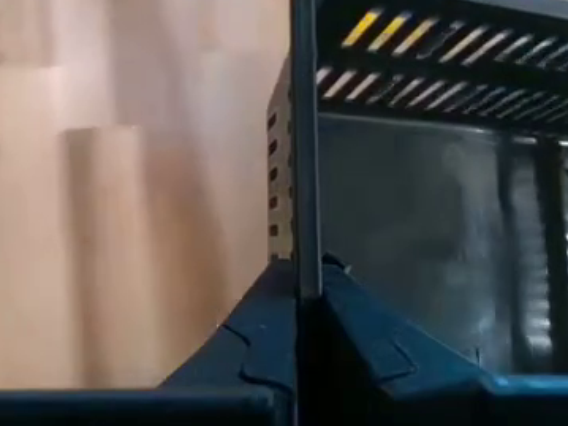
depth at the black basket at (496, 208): 7.7 in
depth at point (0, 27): 11.2 in
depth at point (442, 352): 2.7 in
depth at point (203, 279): 11.6 in
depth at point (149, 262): 11.3 in
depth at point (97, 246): 11.1 in
